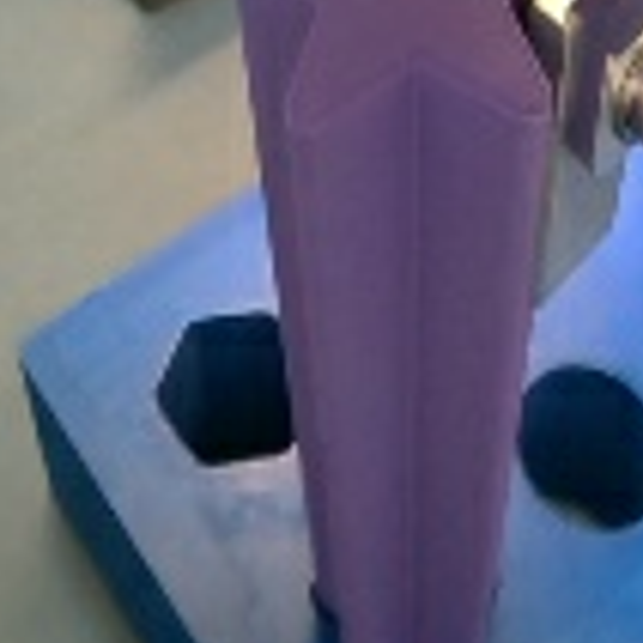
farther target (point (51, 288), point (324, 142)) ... point (51, 288)
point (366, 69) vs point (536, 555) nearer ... point (366, 69)
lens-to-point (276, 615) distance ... 22.7 centimetres
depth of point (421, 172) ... 12.4 centimetres
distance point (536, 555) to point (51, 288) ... 19.8 centimetres
